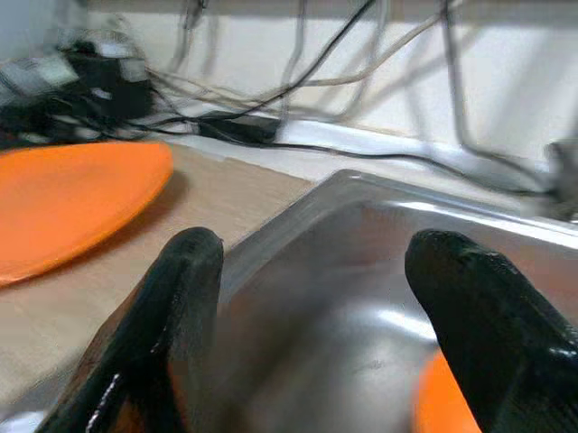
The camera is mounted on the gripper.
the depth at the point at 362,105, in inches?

20.3 inches

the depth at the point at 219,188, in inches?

16.8 inches

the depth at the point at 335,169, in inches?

19.2 inches

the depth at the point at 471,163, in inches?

18.1 inches

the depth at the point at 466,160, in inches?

18.3 inches

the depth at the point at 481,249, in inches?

3.1 inches

